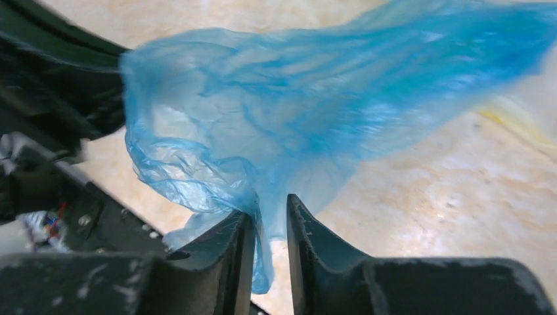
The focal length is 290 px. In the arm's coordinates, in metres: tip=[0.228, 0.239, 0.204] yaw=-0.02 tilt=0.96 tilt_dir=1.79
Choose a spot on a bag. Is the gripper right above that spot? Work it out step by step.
Bag: pixel (276, 125)
Going straight down, the gripper lands at: (326, 185)
Error right in the picture ≈ -0.052 m
Error up in the picture ≈ 0.068 m
Picture right, in the arm's axes = (cos(yaw), sin(yaw)) = (cos(-0.02), sin(-0.02)) = (1.000, -0.020)
Picture up, in the arm's axes = (-sin(yaw), cos(yaw)) = (0.020, 1.000)
Move = error right × picture right + error up × picture up = -0.052 × (1.000, -0.020) + 0.068 × (0.020, 1.000) = (-0.051, 0.069) m
Goal = tip + move = (0.228, 0.239) + (-0.051, 0.069) = (0.177, 0.308) m
Distance to move = √((-0.051)² + 0.069²) = 0.086 m
Lined up (within 0.02 m)? 0.086 ≥ 0.02, so no
